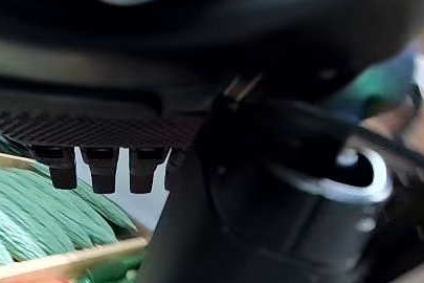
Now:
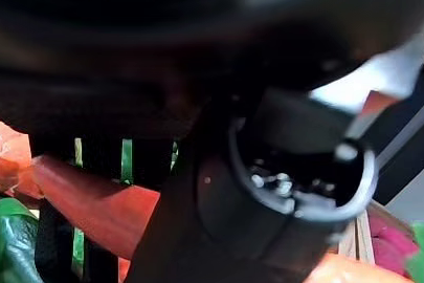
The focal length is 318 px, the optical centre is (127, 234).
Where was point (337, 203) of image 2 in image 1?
on the gripper
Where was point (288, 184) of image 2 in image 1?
moved
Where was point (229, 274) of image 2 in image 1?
on the gripper
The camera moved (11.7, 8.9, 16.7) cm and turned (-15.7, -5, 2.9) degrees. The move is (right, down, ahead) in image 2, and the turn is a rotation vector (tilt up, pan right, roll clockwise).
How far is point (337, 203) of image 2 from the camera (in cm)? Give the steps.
Same point in image 1: it moves with the camera, so can't triangulate
Depth ≈ 4.9 cm
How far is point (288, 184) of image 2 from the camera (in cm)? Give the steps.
Same point in image 1: it moved, so can't triangulate
Depth ≈ 5.0 cm
